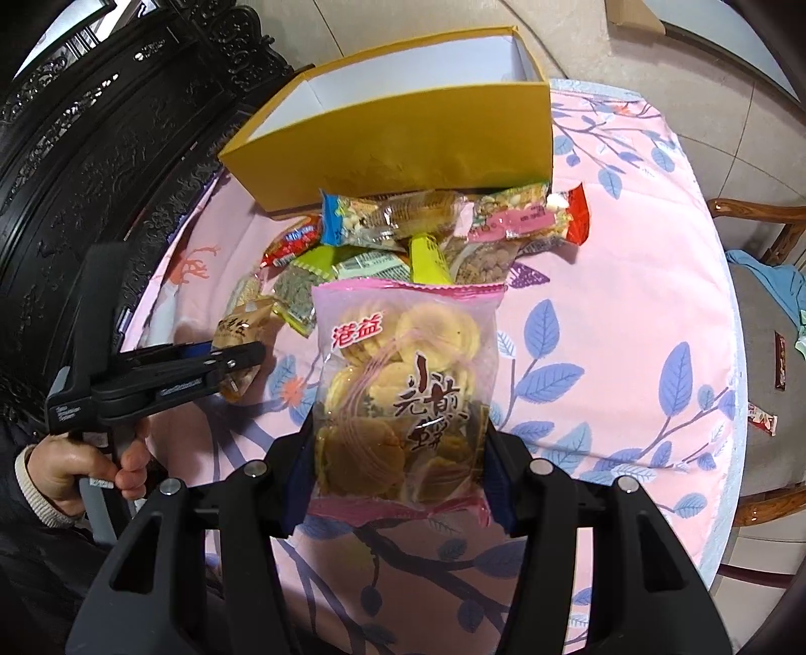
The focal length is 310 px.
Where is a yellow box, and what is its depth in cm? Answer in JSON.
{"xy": [403, 137], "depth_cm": 21.3}
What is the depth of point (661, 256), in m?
0.184
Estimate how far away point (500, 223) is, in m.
0.203
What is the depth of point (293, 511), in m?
0.068
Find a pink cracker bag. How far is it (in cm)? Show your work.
Location: (409, 388)
Opposite edges: (316, 400), (489, 404)
Span in the image = √((489 - 316)² + (404 - 400)²) = 173 px
Actual span ≈ 6.0 cm
Depth = focal length · actual span / span in the image = 310 · 6.0 / 173 = 10.8 cm
